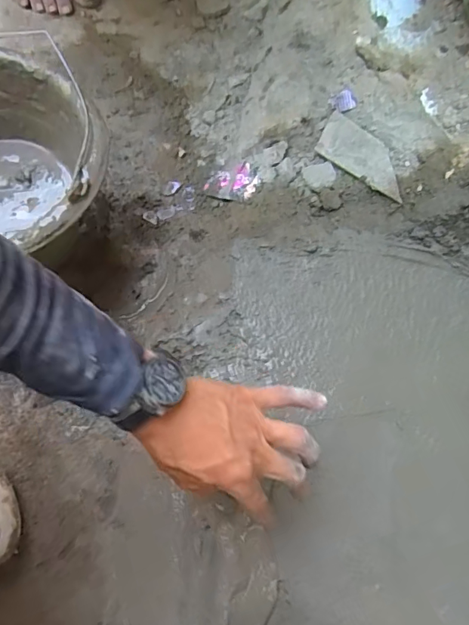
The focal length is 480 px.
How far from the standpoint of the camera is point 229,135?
664 mm

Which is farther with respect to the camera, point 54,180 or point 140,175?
point 140,175

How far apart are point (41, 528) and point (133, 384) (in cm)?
26.6

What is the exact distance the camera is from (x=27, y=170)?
1.833 ft

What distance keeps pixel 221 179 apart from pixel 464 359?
371mm

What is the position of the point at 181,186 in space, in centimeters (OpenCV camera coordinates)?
(-7.1, -17.0, 64.6)

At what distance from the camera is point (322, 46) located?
0.635 m

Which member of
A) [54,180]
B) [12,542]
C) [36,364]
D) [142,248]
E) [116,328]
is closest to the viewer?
[36,364]

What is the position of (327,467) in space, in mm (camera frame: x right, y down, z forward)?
(97, 163, 503)

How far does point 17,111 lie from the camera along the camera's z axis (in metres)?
0.545

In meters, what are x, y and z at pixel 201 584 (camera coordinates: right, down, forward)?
(-0.032, 0.260, 0.458)

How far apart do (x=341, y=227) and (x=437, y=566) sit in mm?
386

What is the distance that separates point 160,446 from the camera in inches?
14.31

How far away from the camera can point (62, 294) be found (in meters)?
0.327

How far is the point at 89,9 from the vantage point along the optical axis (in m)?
0.747

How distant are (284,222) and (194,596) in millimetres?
425

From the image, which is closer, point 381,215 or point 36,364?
point 36,364

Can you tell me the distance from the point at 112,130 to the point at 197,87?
0.481ft

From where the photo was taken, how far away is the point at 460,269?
578 millimetres

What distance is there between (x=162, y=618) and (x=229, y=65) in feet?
2.356

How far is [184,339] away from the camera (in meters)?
0.557

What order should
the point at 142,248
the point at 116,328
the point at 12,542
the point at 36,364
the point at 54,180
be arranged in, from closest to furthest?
1. the point at 36,364
2. the point at 116,328
3. the point at 12,542
4. the point at 54,180
5. the point at 142,248
